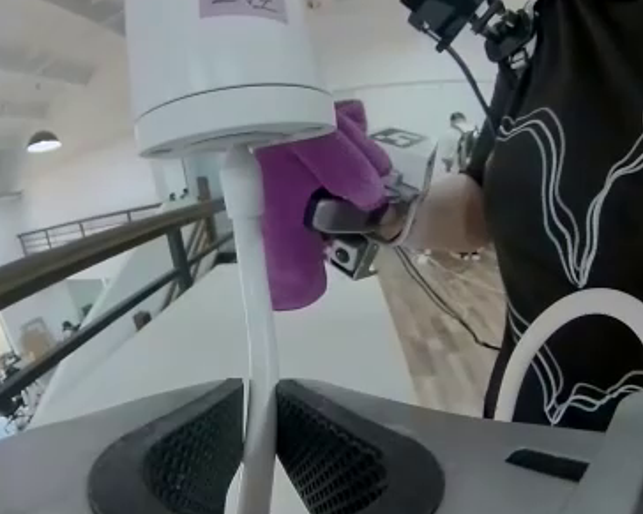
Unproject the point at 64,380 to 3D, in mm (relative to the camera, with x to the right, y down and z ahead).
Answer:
(-1964, 1040, 1399)

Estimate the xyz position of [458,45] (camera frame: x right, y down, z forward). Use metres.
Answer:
(2.115, -2.943, 3.154)

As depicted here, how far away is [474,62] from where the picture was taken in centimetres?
322.1

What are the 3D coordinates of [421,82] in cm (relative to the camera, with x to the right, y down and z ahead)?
(151.1, -242.3, 340.6)

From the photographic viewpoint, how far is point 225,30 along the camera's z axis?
6.7 cm

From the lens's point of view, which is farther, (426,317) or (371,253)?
(426,317)

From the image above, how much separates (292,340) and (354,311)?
185mm

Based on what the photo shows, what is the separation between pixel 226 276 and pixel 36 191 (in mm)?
7320

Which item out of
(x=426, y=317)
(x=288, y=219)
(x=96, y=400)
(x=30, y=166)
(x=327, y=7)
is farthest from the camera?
(x=30, y=166)

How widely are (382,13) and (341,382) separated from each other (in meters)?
4.61

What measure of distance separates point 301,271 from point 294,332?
19.17 inches

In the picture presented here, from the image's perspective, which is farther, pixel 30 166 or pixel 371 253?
pixel 30 166

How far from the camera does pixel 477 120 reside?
138.33 inches

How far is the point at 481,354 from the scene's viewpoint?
1.68m

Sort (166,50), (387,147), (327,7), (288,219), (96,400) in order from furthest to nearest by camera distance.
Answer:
(327,7) → (96,400) → (387,147) → (288,219) → (166,50)

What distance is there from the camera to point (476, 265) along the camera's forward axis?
2946 mm

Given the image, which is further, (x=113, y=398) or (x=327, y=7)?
(x=327, y=7)

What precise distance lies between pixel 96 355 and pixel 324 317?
7.843 ft

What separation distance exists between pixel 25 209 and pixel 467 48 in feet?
32.63

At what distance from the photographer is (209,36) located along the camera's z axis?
6.6cm

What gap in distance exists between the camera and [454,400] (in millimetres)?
1368

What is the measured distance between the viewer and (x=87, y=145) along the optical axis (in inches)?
149.92

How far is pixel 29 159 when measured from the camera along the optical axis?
3.75 metres
